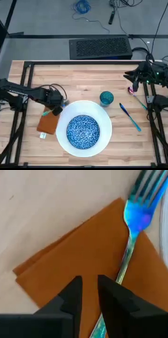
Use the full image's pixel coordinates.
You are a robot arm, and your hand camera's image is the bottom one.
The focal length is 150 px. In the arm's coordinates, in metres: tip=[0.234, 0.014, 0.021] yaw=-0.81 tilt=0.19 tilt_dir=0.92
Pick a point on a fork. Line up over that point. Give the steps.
Fork: pixel (134, 230)
Going straight down, the gripper lands at: (89, 272)
Offset right in the picture ≈ 0.037 m
Offset up in the picture ≈ 0.036 m
Picture right, in the arm's axes = (cos(yaw), sin(yaw)) = (cos(-0.81), sin(-0.81)) = (0.689, -0.724)
Picture up, in the arm's axes = (-sin(yaw), cos(yaw)) = (0.724, 0.689)
Move = offset right * picture right + offset up * picture up = 0.037 * (0.689, -0.724) + 0.036 * (0.724, 0.689) = (0.052, -0.002) m
Target = tip + move = (0.234, 0.014) + (0.052, -0.002) = (0.286, 0.012) m
Distance to move = sqrt(0.052^2 + (-0.002)^2) = 0.052 m
Already lined up (within 0.02 m)? 0.052 >= 0.02, so no
